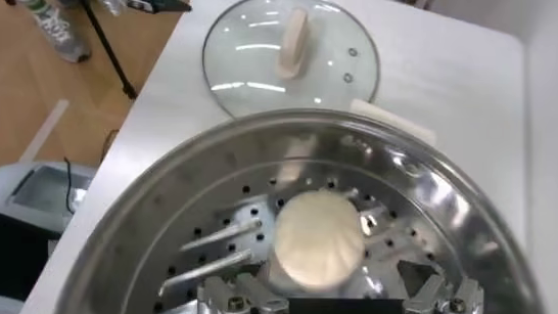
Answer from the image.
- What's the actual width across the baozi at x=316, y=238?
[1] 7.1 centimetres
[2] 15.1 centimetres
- [1]
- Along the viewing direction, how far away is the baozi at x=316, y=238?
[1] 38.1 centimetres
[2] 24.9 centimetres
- [2]
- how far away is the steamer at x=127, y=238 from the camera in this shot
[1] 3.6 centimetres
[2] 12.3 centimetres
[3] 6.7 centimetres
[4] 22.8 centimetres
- [4]
